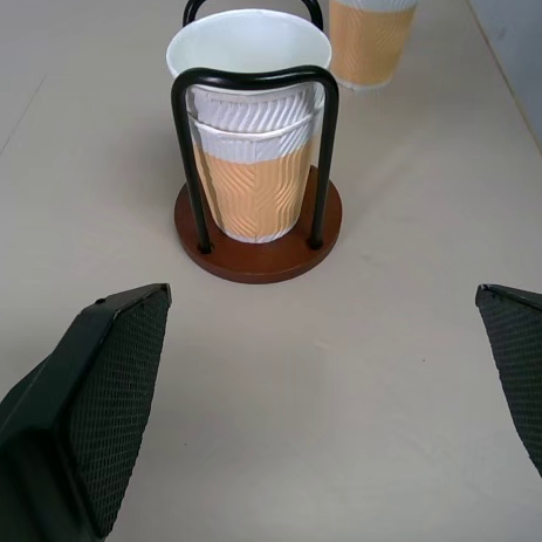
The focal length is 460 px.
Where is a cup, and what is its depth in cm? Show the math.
Pixel: (253, 172)
Opposite edges: (201, 181), (307, 175)
Size in pixels = √((307 - 201)² + (181 - 175)²) = 106 px
Real size ≈ 5.3 cm
Distance from the camera = focal length · real size / size in pixels = 460 · 5.3 / 106 = 23.0 cm
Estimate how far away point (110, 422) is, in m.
0.071
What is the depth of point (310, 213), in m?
0.272
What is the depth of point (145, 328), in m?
0.089
